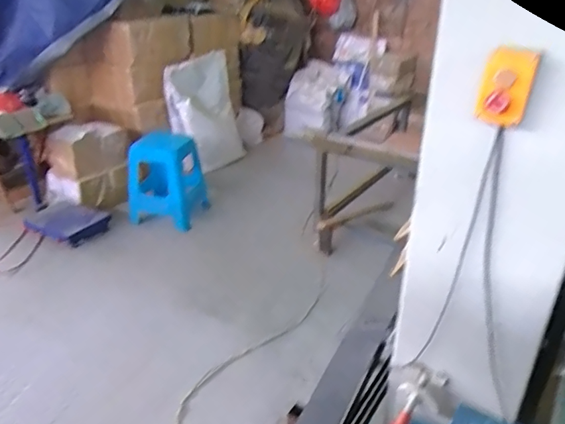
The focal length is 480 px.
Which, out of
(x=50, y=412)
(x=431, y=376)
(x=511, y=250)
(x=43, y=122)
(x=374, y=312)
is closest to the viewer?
(x=511, y=250)

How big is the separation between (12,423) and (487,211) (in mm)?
1562

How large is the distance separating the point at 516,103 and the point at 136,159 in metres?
2.130

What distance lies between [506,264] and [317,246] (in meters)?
1.543

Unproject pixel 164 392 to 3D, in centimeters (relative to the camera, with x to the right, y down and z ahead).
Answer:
(-46.4, 70.8, 186.5)

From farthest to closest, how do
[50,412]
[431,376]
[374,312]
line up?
1. [50,412]
2. [374,312]
3. [431,376]

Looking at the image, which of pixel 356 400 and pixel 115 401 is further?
pixel 115 401

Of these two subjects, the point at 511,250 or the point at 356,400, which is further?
the point at 356,400

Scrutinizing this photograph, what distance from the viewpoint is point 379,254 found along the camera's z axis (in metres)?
1.944

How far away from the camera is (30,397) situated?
1630mm

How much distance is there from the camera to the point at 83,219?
2430 mm

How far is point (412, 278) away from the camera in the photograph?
106.7 cm

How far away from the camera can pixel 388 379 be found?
3.787 feet

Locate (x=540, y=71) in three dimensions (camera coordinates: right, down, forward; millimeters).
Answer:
(422, -230, 779)

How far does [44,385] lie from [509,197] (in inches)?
64.74

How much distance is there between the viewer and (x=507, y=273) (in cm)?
89.5

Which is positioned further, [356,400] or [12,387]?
[12,387]

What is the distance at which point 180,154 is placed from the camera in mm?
2597

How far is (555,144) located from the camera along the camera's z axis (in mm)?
804

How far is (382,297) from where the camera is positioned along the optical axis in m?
1.294

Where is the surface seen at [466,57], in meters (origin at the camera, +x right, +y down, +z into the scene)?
(0.317, -0.267, 0.821)

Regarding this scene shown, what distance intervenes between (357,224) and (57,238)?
4.861 ft

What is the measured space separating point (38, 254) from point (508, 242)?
214.2 cm
